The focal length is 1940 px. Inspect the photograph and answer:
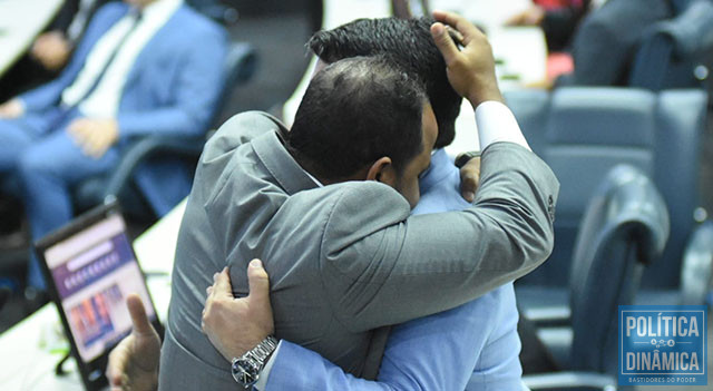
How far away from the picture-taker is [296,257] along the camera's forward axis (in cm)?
217

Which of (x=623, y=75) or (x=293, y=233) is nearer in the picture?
(x=293, y=233)

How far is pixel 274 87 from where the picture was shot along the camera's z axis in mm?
11398

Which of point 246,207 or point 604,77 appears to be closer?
point 246,207

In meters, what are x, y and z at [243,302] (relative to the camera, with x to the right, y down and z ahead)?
(-0.13, 0.13, 2.28)

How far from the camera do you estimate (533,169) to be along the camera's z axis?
94.5 inches

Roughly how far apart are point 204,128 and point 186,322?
14.0 ft

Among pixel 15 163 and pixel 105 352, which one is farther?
pixel 15 163

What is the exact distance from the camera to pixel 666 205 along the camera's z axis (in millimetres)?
5410

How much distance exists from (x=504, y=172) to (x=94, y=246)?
57.1 inches

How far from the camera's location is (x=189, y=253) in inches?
101

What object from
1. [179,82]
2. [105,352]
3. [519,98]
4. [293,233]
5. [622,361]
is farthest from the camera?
[179,82]

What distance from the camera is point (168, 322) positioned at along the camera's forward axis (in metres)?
2.72

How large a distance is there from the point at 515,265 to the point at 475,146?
5.85ft

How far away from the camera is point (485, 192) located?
2320mm

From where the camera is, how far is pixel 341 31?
2.63 metres

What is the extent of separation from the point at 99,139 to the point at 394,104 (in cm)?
467

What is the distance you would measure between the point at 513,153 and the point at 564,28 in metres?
8.11

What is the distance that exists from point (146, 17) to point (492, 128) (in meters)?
4.98

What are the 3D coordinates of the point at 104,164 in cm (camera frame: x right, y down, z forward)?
(-90, -11, 689)

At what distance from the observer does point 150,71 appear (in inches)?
274

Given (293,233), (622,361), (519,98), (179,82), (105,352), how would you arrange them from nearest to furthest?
1. (293,233)
2. (105,352)
3. (622,361)
4. (519,98)
5. (179,82)

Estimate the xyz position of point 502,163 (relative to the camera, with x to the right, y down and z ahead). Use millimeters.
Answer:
(181, -40, 2389)
